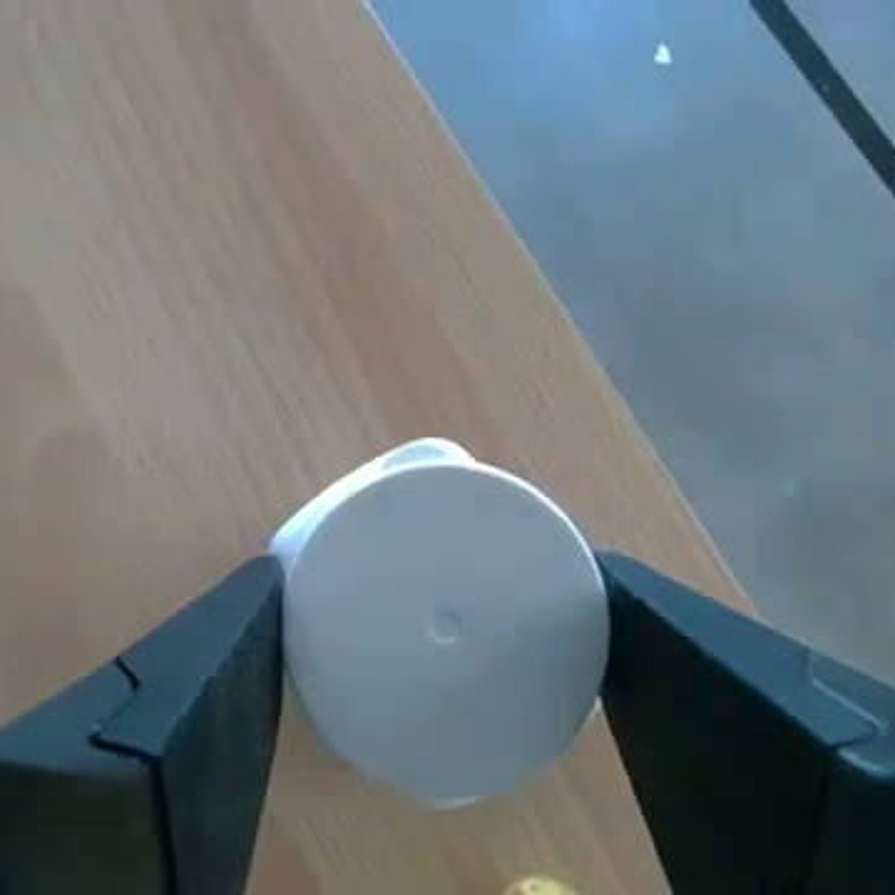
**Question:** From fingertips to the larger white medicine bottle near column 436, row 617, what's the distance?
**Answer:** 1.5 centimeters

